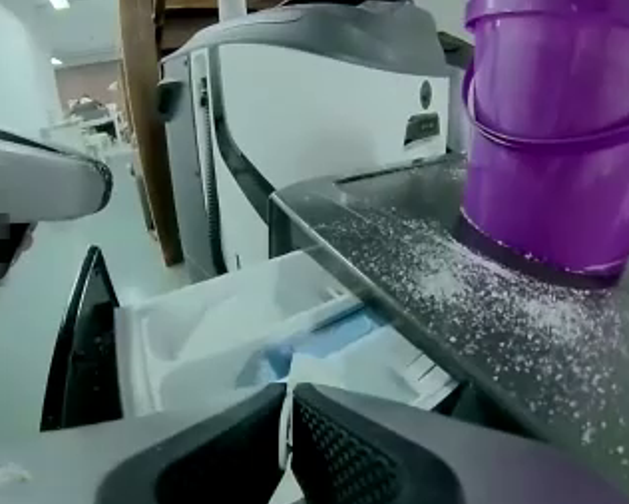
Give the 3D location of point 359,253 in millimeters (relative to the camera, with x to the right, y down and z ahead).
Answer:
(25, 1, 164)

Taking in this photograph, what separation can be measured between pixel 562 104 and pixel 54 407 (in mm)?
265

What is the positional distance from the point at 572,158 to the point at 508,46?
6.9 centimetres

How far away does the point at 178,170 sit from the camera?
733 millimetres

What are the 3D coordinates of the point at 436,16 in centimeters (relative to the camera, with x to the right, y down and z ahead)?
(63.0, -116.2, 121.0)

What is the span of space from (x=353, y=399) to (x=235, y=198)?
0.525 metres

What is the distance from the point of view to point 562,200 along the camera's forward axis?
0.456 ft

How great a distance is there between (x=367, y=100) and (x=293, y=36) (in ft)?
0.480

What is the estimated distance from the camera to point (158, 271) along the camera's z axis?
160.2 centimetres

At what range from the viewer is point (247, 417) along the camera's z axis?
8.4 cm

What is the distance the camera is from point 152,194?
1.382 m

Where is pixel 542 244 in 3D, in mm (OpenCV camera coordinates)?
(134, -3, 155)

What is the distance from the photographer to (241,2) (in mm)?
556

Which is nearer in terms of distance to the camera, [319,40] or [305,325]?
[305,325]

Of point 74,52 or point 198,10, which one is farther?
point 74,52

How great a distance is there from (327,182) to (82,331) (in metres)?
0.216

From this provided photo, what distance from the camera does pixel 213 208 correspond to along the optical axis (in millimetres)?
632

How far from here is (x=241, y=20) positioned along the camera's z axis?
1.460ft

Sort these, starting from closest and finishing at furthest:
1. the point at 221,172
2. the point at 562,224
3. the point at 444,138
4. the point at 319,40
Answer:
the point at 562,224
the point at 319,40
the point at 221,172
the point at 444,138

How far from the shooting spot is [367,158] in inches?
18.29

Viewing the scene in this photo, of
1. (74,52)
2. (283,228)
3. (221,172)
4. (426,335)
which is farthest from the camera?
(74,52)

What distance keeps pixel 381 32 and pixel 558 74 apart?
1.242ft

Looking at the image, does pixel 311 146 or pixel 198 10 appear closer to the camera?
pixel 311 146
